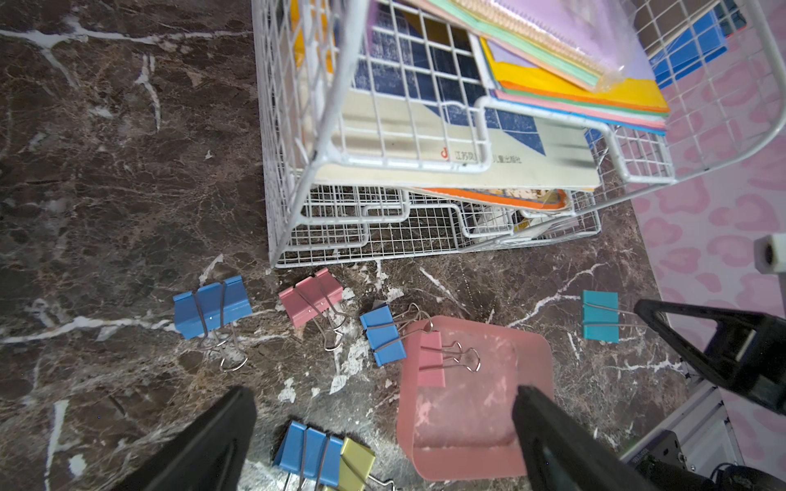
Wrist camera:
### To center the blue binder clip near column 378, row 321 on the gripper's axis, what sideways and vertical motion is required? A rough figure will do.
Left 0.01 m; down 0.10 m.

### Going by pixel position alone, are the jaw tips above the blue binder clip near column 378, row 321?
No.

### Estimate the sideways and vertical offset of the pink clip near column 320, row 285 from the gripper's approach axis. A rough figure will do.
Left 0.06 m; down 0.06 m.

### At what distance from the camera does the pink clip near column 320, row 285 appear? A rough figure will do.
About 0.25 m.

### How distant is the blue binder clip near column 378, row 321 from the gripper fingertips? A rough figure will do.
About 0.19 m.

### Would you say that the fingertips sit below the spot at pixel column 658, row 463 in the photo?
No.

